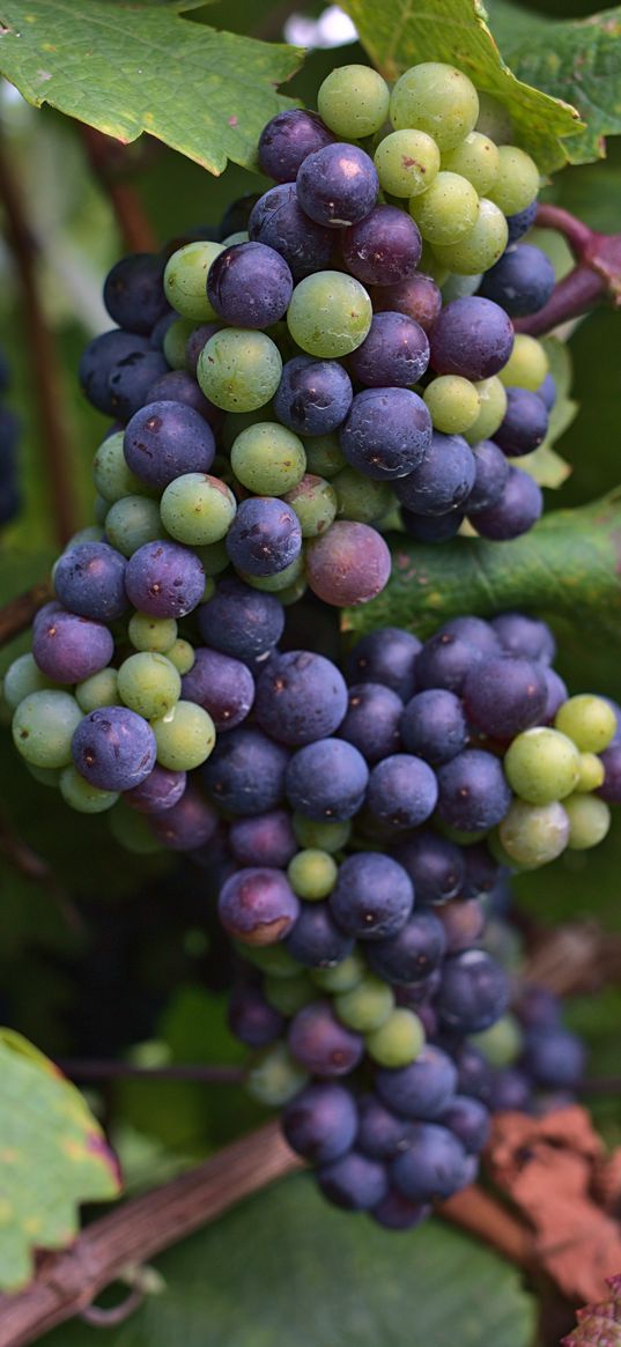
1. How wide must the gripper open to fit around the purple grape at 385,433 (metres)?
0.015 metres
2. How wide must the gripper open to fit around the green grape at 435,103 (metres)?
0.013 metres
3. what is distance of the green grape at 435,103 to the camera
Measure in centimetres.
29.6 centimetres
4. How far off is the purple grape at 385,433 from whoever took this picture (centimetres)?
29.0 centimetres
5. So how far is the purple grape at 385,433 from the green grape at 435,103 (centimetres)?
5.2 centimetres
